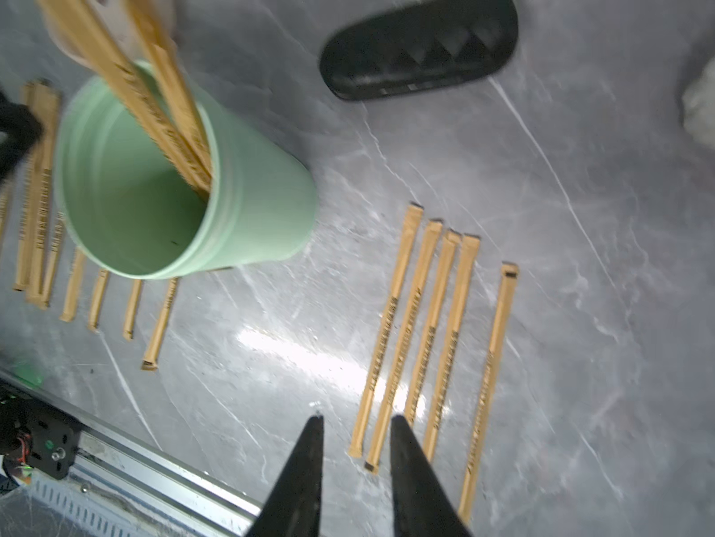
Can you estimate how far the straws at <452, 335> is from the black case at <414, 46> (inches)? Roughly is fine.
9 inches
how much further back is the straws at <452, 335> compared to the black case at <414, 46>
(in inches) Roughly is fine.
2 inches
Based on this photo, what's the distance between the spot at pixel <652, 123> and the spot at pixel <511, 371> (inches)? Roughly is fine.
9 inches
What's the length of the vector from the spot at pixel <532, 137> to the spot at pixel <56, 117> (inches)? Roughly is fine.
20 inches
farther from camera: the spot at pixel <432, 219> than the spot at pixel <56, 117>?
no
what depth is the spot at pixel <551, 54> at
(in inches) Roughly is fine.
10 inches
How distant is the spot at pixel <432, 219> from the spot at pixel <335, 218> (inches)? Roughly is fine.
4 inches
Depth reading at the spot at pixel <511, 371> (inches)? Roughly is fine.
11 inches
